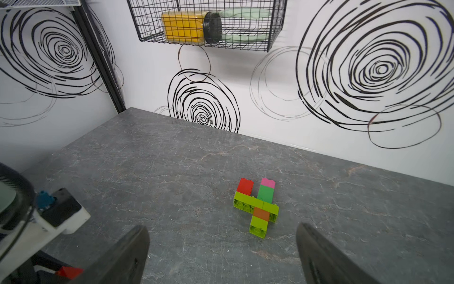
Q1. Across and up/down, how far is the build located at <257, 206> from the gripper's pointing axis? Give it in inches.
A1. 2.8 in to the right, 7.0 in down

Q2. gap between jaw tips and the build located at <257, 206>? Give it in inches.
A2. 10.4 in

